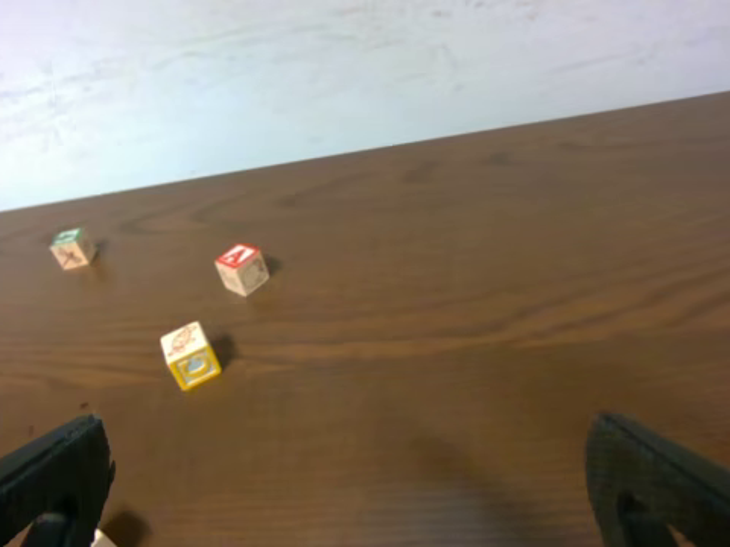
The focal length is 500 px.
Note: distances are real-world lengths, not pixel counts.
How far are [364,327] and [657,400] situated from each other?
184mm

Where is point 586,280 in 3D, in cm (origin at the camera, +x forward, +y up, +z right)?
(36.0, -0.5, 15.7)

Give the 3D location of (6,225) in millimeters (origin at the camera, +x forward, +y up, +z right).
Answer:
(629, 64, -479)

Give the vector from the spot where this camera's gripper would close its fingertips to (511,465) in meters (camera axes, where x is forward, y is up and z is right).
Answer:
(0.165, -0.065, 0.081)

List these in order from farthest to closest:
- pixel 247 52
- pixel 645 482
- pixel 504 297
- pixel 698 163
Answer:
pixel 247 52 > pixel 698 163 > pixel 504 297 > pixel 645 482

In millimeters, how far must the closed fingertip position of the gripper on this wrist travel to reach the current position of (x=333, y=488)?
189

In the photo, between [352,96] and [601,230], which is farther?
[352,96]

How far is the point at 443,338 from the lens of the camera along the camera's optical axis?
0.340m

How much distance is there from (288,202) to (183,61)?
0.227 m

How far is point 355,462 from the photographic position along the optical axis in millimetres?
276

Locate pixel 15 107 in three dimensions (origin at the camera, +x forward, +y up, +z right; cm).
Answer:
(62.0, 22.0, -46.0)

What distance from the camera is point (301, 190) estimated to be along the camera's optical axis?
55.2 cm

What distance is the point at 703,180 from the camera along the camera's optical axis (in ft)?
1.427

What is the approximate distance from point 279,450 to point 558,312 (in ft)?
0.670

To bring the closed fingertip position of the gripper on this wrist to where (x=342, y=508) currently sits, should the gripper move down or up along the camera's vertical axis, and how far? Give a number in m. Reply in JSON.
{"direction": "down", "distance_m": 0.088}

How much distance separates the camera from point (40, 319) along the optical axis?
0.441 m

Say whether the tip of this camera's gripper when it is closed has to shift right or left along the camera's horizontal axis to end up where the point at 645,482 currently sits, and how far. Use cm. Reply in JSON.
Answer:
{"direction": "right", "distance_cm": 4.9}

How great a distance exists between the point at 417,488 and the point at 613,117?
482mm

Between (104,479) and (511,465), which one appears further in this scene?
(511,465)

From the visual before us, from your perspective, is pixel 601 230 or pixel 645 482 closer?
pixel 645 482

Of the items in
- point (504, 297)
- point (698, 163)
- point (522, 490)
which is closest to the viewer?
point (522, 490)

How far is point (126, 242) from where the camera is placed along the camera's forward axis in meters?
0.530

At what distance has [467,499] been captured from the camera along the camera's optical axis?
0.250 meters

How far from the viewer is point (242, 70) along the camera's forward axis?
0.581m

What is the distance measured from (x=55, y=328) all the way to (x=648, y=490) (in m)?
0.473

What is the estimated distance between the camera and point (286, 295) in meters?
0.407

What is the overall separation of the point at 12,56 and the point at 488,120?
59.2 cm
